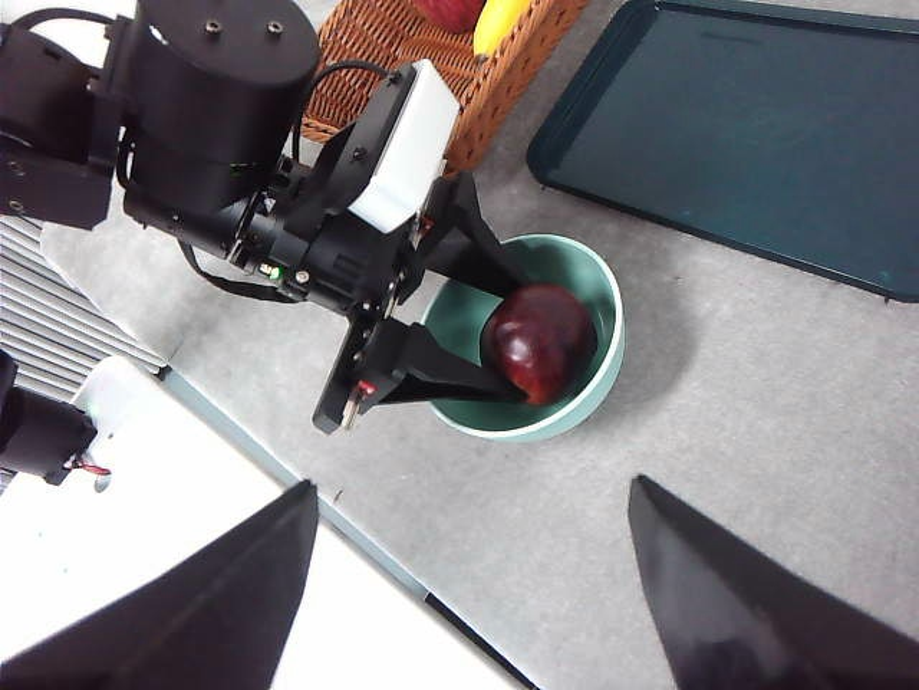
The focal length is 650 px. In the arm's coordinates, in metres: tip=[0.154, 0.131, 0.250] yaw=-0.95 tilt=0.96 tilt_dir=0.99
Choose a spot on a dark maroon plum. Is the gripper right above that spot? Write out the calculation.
Dark maroon plum: pixel (537, 341)
Where the gripper would land: (694, 621)
Offset right in the image ≈ -0.039 m
Offset up in the image ≈ 0.115 m
Image right, in the arm's axes = (cos(yaw), sin(yaw)) = (cos(-0.95), sin(-0.95)) = (0.582, -0.813)
Image up, in the arm's axes = (-sin(yaw), cos(yaw)) = (0.813, 0.582)
Move = offset right × image right + offset up × image up = -0.039 × (0.582, -0.813) + 0.115 × (0.813, 0.582) = (0.071, 0.099) m
New position = tip + move = (0.154, 0.131) + (0.071, 0.099) = (0.225, 0.230) m
Length of the move = √(0.071² + 0.099²) = 0.122 m
Lined up (within 0.02 m)? 0.122 ≥ 0.02, so no
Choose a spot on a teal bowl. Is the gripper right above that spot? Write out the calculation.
Teal bowl: pixel (556, 259)
Where the gripper would land: (694, 621)
Offset right in the image ≈ -0.032 m
Offset up in the image ≈ 0.173 m
Image right, in the arm's axes = (cos(yaw), sin(yaw)) = (cos(-0.95), sin(-0.95)) = (0.582, -0.813)
Image up, in the arm's axes = (-sin(yaw), cos(yaw)) = (0.813, 0.582)
Move = offset right × image right + offset up × image up = -0.032 × (0.582, -0.813) + 0.173 × (0.813, 0.582) = (0.122, 0.127) m
New position = tip + move = (0.154, 0.131) + (0.122, 0.127) = (0.276, 0.258) m
Length of the move = √(0.122² + 0.127²) = 0.176 m
Lined up (within 0.02 m)? 0.176 ≥ 0.02, so no
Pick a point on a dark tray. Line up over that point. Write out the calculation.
Dark tray: pixel (748, 125)
Where the gripper would land: (694, 621)
Offset right in the image ≈ 0.076 m
Offset up in the image ≈ 0.270 m
Image right, in the arm's axes = (cos(yaw), sin(yaw)) = (cos(-0.95), sin(-0.95)) = (0.582, -0.813)
Image up, in the arm's axes = (-sin(yaw), cos(yaw)) = (0.813, 0.582)
Move = offset right × image right + offset up × image up = 0.076 × (0.582, -0.813) + 0.270 × (0.813, 0.582) = (0.264, 0.095) m
New position = tip + move = (0.154, 0.131) + (0.264, 0.095) = (0.418, 0.226) m
Length of the move = √(0.264² + 0.095²) = 0.281 m
Lined up already (within 0.02 m)? 0.281 ≥ 0.02, so no
